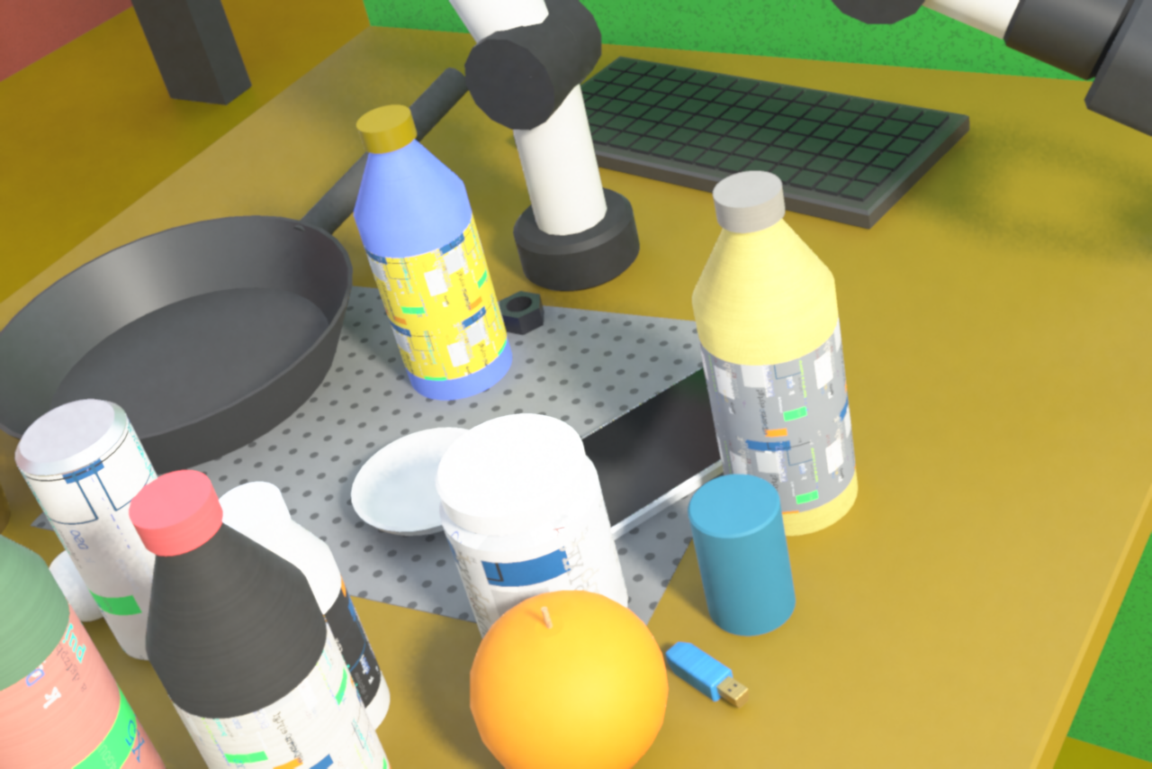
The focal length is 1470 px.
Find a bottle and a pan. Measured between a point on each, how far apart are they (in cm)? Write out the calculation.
Bottle: at (244, 641), depth ≈ 52.5 cm
Pan: at (198, 323), depth ≈ 98.3 cm
Offset in the image plane ≈ 18.9 cm
Depth offset = 98.3 - 52.5 = 45.8 cm
Total distance = sqrt(offset in the image plane^2 + depth offset^2) = sqrt(18.9^2 + 45.8^2) = 49.5 cm
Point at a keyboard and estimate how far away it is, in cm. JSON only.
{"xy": [765, 131], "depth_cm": 100.7}
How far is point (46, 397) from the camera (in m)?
0.942
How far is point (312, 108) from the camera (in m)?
1.228
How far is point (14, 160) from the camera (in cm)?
309.0
